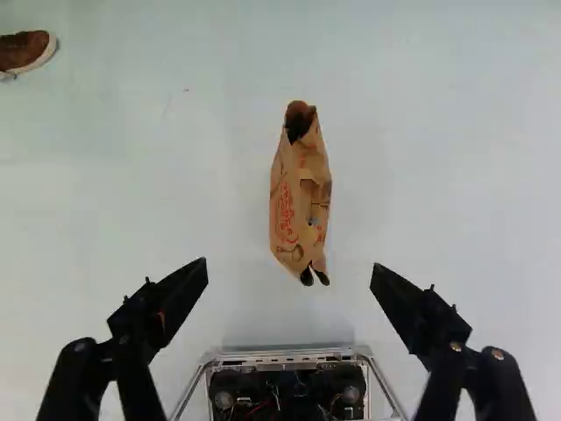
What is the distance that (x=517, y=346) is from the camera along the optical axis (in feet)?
2.380

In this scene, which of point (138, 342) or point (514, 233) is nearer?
point (138, 342)

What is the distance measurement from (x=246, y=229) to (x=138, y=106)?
54.7 centimetres

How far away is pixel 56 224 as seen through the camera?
71.3 cm

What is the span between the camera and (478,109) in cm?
69.5

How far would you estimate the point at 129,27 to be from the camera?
0.684m

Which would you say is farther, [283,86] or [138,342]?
[283,86]

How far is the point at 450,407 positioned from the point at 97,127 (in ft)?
3.336

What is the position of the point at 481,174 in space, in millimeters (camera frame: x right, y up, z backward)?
(659, 152, -704)

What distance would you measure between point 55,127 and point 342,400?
1278mm

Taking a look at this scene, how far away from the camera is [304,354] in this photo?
0.668 metres

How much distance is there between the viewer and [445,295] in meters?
0.723

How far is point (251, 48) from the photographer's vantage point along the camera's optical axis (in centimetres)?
68.7

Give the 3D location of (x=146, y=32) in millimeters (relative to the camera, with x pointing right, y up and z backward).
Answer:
(-473, 626, -685)

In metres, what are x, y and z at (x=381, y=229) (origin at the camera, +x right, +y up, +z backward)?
(0.317, -0.036, -0.712)

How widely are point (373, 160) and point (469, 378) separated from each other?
0.687 metres

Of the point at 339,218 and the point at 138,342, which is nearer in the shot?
the point at 138,342

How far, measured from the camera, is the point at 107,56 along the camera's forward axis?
0.688m

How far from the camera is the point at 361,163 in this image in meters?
0.703

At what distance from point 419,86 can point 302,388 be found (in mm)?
1028

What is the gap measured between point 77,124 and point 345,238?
3.254 ft
